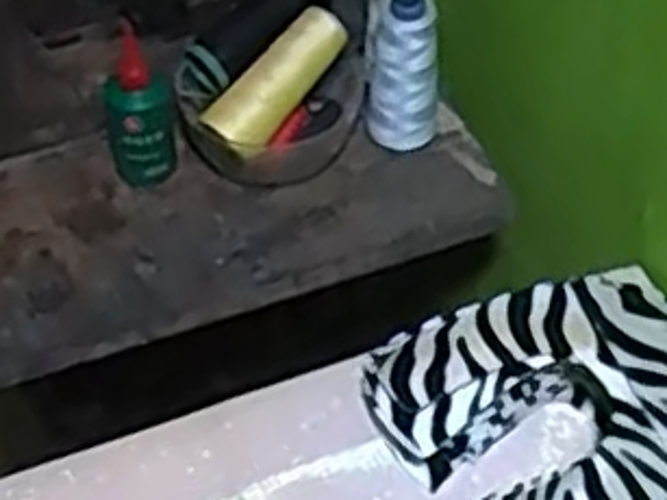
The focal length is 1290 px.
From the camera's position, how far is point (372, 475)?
0.705 meters

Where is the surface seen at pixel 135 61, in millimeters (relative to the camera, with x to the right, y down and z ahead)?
(-124, -118, 804)

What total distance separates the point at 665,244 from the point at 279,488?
28.4 cm

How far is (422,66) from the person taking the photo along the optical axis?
836 mm

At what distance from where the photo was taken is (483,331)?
0.703 metres

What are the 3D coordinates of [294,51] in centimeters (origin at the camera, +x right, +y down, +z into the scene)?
(-2.6, -13.1, 85.3)

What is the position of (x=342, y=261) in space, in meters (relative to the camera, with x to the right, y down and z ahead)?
(0.005, 0.008, 0.838)

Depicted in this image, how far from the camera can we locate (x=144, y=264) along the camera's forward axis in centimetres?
81.9

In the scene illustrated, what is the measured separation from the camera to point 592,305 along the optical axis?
702 millimetres

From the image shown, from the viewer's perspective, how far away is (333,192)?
2.821 ft

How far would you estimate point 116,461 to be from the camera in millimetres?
720

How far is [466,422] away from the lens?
0.686 metres

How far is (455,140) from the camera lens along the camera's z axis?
89.3 centimetres
